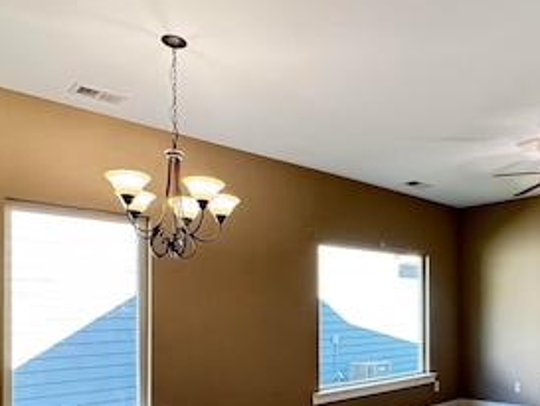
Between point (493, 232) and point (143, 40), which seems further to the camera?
point (493, 232)

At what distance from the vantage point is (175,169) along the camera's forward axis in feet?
14.8

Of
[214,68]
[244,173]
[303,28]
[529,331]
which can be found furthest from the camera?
[529,331]

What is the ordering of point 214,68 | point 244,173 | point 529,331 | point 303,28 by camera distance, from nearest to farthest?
point 303,28
point 214,68
point 244,173
point 529,331

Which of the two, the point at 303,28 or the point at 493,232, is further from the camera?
the point at 493,232

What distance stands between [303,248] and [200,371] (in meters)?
1.53

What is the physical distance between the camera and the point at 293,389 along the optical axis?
4933mm

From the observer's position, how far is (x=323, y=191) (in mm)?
5584

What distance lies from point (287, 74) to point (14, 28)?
4.43 feet

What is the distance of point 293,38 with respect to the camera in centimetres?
305

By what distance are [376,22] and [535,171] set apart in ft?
9.65

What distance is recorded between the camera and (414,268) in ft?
21.3

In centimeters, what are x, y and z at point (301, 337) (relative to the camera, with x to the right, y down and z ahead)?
(32, 129, 511)

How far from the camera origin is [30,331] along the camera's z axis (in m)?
3.83

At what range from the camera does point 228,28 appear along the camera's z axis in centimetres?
303

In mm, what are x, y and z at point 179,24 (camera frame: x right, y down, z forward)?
(-386, -826, 3044)

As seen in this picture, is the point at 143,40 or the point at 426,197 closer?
the point at 143,40

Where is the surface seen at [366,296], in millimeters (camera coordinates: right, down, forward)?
(1089, 1034, 5878)

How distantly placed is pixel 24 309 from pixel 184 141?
67.5 inches

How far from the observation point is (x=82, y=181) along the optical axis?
418 centimetres

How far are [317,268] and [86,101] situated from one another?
2.38 metres

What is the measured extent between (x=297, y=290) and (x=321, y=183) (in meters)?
1.13

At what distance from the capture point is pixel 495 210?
6612 millimetres
